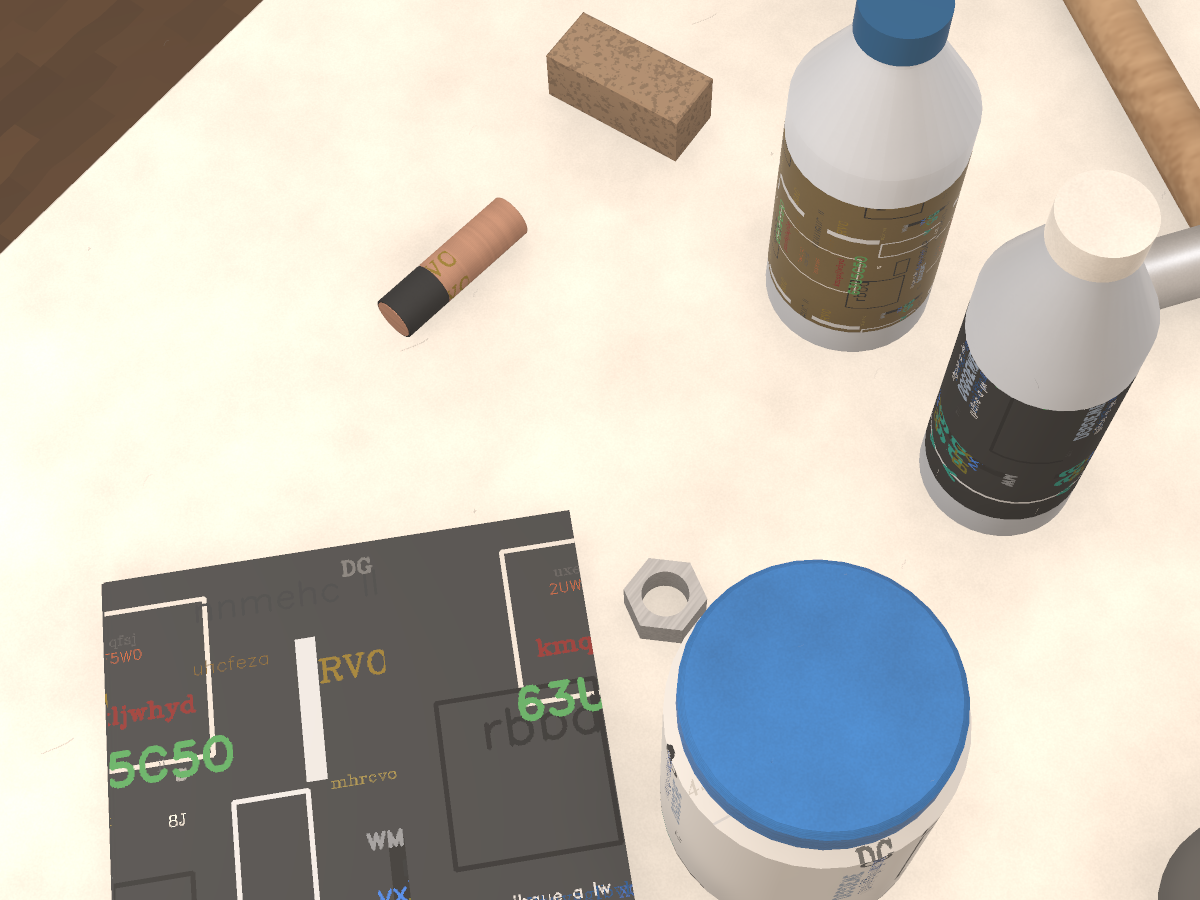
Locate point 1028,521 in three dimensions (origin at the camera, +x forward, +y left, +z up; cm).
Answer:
(60.4, -15.4, -2.6)

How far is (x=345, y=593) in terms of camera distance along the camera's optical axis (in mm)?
594

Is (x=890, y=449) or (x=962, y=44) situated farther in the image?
(x=962, y=44)

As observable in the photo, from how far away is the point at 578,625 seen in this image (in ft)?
1.926

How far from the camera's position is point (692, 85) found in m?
0.674

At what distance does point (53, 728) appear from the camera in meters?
0.589

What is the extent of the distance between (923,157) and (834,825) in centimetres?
21.9

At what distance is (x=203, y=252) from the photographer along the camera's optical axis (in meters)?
0.675

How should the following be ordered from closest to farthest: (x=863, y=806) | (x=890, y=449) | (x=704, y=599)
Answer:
1. (x=863, y=806)
2. (x=704, y=599)
3. (x=890, y=449)

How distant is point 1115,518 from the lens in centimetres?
61.6

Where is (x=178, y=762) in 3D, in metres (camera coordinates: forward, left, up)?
(0.569, 0.142, -0.106)

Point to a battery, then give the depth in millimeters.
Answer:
[452, 267], 649 millimeters

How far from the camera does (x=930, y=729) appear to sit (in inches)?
18.40

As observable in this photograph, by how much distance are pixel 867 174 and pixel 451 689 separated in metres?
0.222

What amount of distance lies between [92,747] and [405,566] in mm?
125

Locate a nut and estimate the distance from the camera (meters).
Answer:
[664,577], 0.601 meters

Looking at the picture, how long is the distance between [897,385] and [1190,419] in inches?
4.32

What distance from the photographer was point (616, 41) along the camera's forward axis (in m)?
0.684
